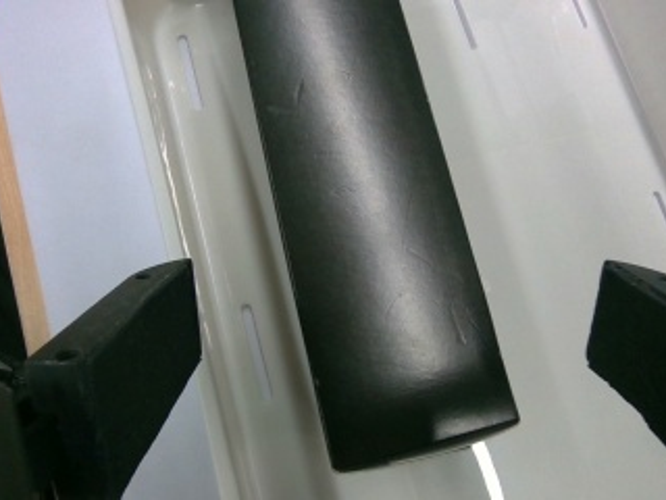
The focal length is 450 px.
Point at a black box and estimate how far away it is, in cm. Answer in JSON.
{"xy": [371, 228], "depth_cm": 11.8}
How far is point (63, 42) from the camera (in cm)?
18.2
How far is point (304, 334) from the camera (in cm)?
11.3
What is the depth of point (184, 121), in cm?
17.9
